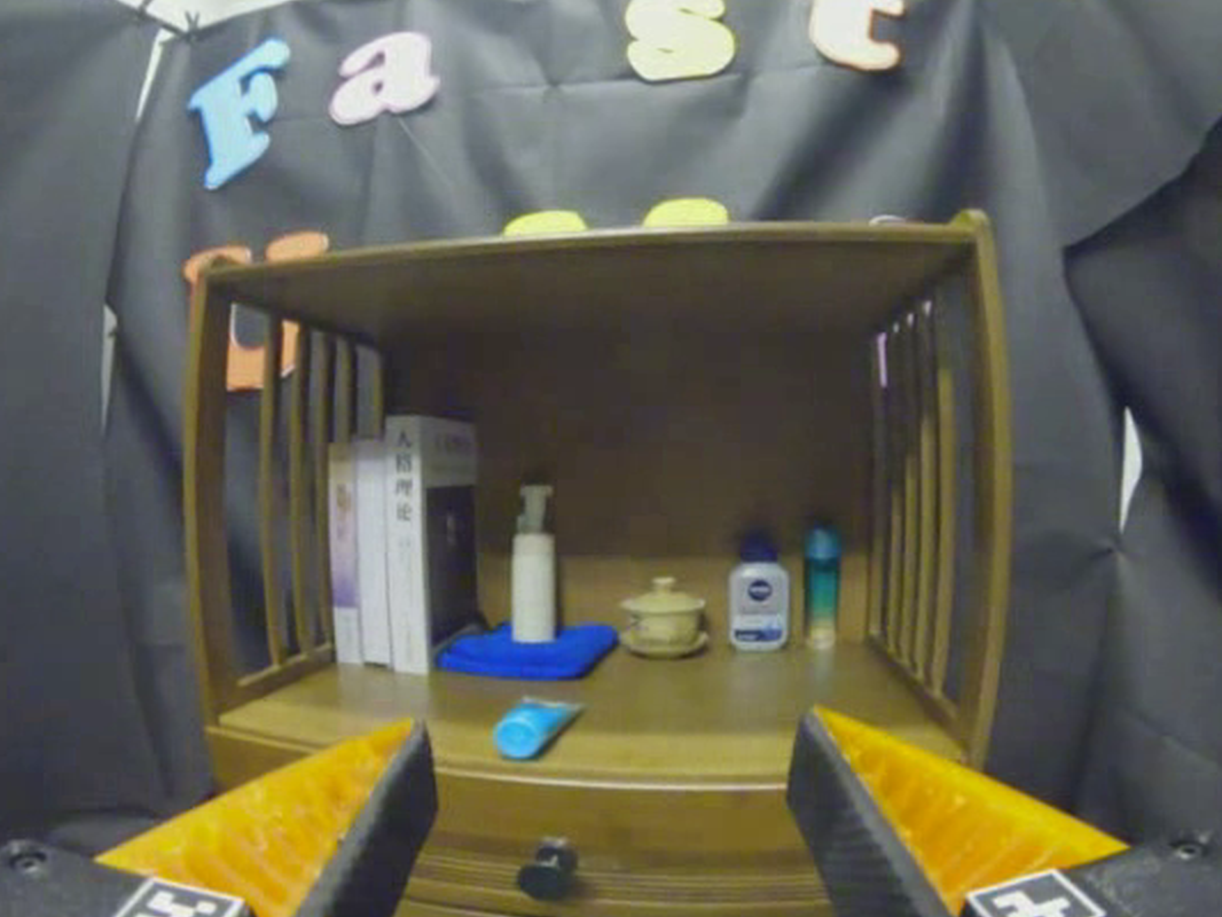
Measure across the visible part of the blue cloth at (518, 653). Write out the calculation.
Real size ~ 15.9 cm
Edge pixels: (438, 656), (608, 651)
Size in pixels = sqrt((608 - 438)**2 + (656 - 651)**2) = 170 px
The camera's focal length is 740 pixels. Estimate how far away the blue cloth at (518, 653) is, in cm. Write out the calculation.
Distance from the camera = focal length * real size / size in pixels = 740 * 15.9 / 170 = 69.2 cm
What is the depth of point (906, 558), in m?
0.584
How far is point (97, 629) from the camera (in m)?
1.029
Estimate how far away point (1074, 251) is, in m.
0.947
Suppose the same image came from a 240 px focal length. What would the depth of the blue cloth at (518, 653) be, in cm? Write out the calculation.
Distance from the camera = focal length * real size / size in pixels = 240 * 15.9 / 170 = 22.4 cm
